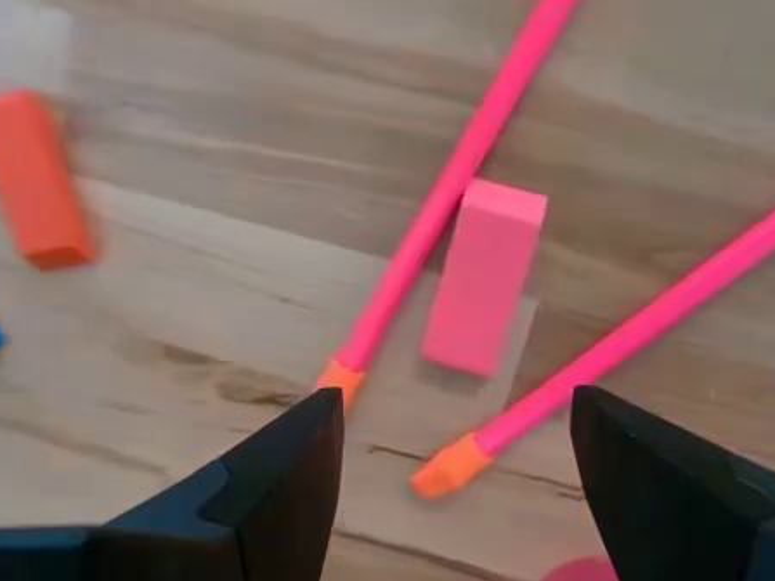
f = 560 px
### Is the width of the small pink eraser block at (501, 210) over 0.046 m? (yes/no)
no

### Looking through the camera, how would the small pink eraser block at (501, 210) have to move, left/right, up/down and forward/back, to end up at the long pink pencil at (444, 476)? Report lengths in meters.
left 0.012 m / down 0.072 m / forward 0.026 m

